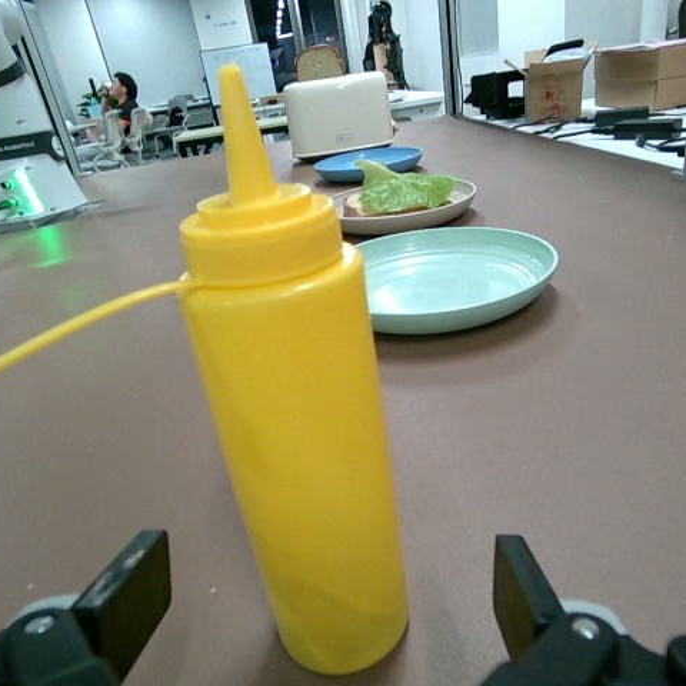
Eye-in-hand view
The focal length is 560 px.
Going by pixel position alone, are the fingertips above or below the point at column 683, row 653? Above
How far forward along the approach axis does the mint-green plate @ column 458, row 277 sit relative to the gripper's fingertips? 12.2 inches
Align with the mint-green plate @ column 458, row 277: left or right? Right
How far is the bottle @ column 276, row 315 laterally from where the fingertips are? Left 0.4 inches
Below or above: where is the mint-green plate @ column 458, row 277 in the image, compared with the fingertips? Above
